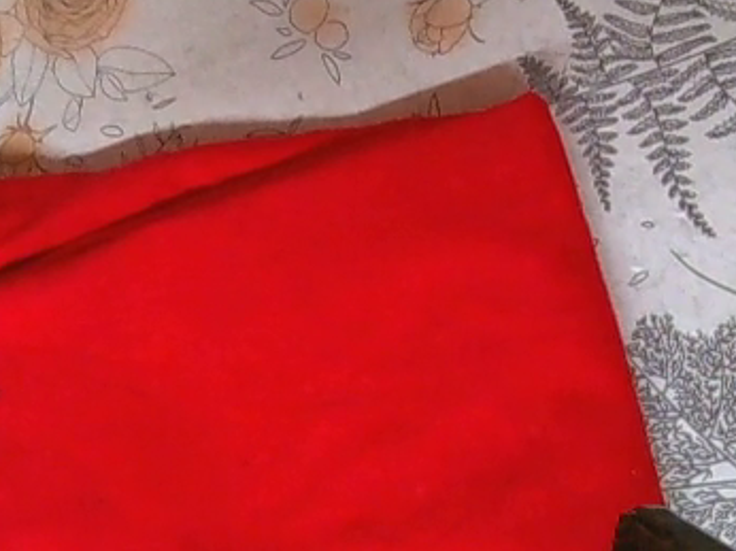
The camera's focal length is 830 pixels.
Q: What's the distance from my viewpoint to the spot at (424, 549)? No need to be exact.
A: 23 centimetres.
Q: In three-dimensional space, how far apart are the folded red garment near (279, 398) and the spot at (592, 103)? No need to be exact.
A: 12 centimetres.
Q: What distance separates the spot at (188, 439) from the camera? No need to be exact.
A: 23 centimetres.
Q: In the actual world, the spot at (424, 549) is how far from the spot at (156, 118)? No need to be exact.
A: 15 centimetres.
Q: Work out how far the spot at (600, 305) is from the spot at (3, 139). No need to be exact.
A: 19 centimetres.
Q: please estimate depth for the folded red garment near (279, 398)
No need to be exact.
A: 23 centimetres.
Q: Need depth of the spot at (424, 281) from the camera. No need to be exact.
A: 22 centimetres.
